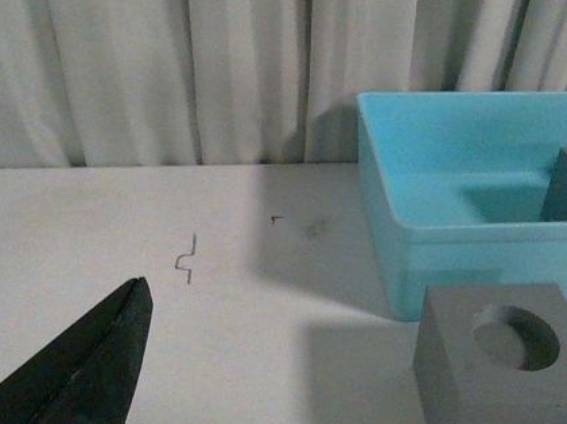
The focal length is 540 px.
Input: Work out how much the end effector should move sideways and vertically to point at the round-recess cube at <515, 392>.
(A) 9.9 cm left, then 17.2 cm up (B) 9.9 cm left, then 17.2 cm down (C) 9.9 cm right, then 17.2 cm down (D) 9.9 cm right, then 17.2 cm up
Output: (C) 9.9 cm right, then 17.2 cm down
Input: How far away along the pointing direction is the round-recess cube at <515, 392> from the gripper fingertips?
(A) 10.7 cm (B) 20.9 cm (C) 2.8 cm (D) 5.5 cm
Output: (A) 10.7 cm
